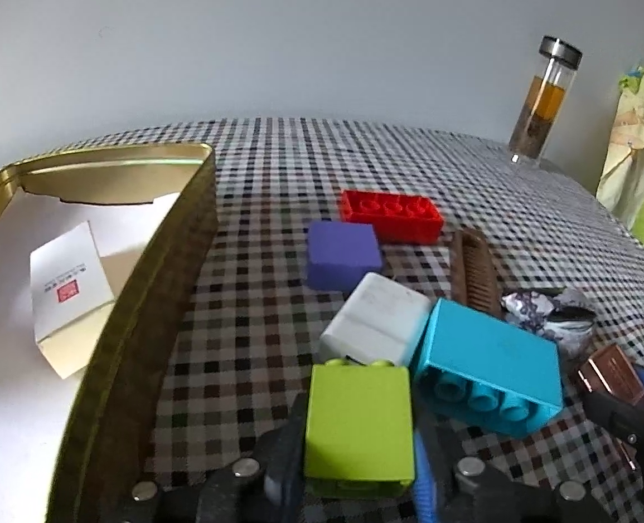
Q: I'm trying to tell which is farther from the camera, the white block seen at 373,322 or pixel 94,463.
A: the white block seen at 373,322
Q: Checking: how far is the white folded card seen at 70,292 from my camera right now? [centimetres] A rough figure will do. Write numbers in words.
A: eleven centimetres
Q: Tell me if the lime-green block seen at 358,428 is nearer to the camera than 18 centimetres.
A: yep
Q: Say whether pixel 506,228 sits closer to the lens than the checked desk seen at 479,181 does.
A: yep
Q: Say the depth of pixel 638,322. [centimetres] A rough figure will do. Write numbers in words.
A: nineteen centimetres
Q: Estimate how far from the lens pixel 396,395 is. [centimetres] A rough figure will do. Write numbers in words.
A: nine centimetres
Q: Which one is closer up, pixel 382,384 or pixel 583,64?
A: pixel 382,384
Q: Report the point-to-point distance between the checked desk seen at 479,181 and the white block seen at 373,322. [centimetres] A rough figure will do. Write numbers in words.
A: twenty-eight centimetres
